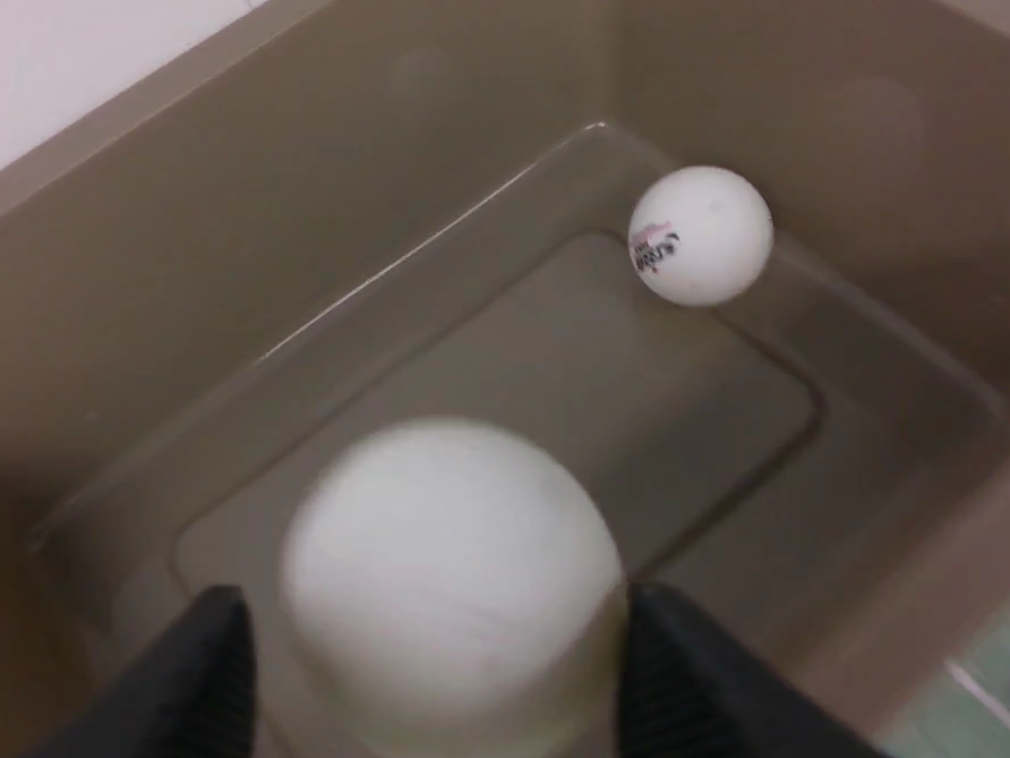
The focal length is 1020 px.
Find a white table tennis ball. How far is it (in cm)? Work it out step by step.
Pixel: (451, 559)
Edges: (307, 668), (606, 529)
Span in pixels = √((606 - 307)² + (668 - 529)²) = 330 px
Real span ≈ 3.8 cm
Depth = focal length · real span / span in pixels = 1020 · 3.8 / 330 = 11.7 cm
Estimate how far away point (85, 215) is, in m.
0.29
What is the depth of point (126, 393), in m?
0.33
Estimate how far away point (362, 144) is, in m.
0.33
